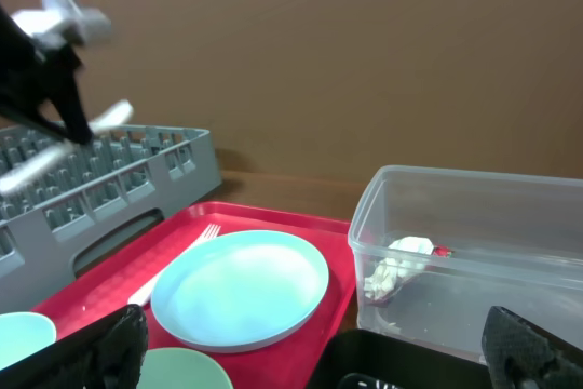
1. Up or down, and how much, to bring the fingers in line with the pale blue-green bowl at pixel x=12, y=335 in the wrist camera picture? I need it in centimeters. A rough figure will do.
down: 16 cm
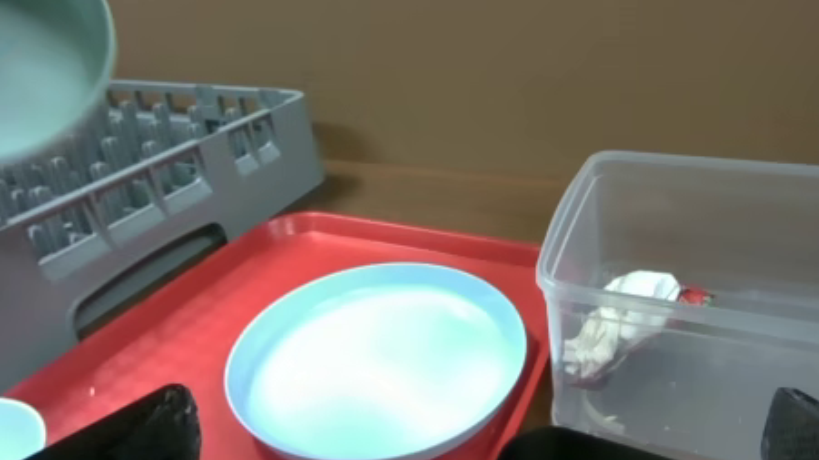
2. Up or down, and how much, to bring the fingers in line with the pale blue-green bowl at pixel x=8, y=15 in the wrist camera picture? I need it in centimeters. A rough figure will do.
up: 3 cm
